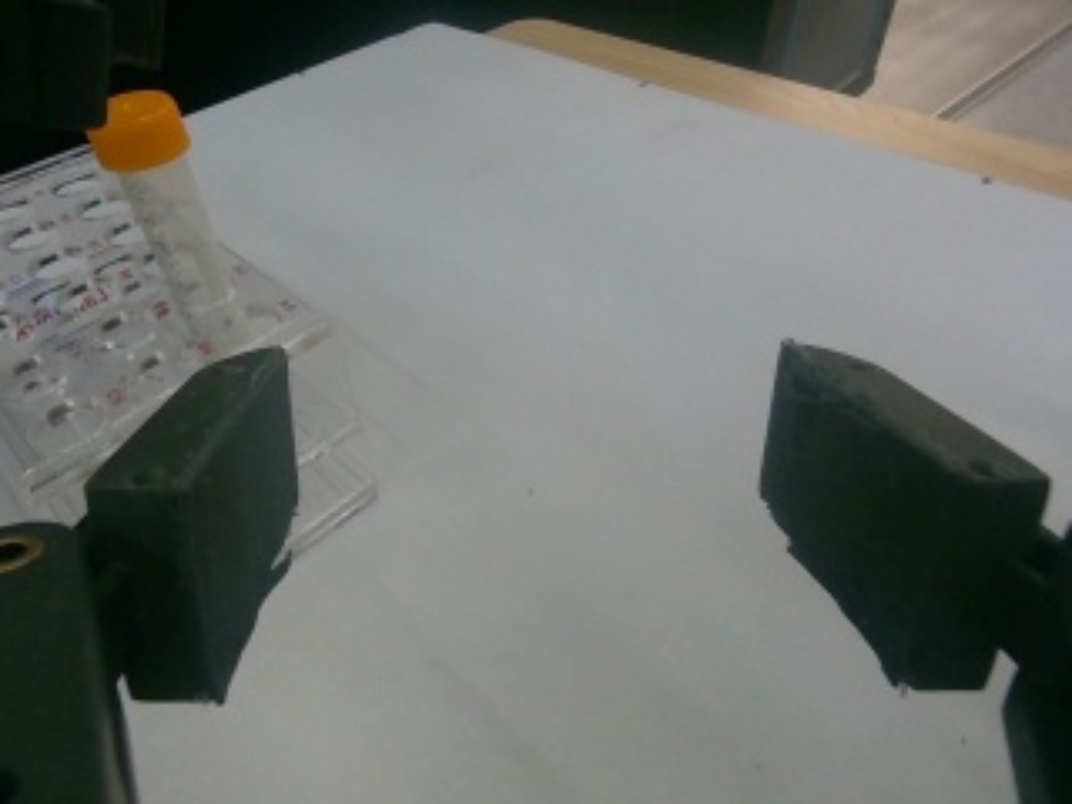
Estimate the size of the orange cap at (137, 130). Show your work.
Real size ~ 2.0 cm
Opposite edges: (95, 151), (176, 111)
Size in pixels = sqrt((176 - 95)**2 + (151 - 111)**2) = 90 px
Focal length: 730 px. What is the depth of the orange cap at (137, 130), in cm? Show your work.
Depth = focal length * real size / size in pixels = 730 * 2.0 / 90 = 16.2 cm
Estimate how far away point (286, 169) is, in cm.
40.2
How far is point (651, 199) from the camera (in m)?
0.354
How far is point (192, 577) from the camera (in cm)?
7.0
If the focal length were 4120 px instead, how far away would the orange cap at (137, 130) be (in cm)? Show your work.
Depth = focal length * real size / size in pixels = 4120 * 2.0 / 90 = 91.6 cm
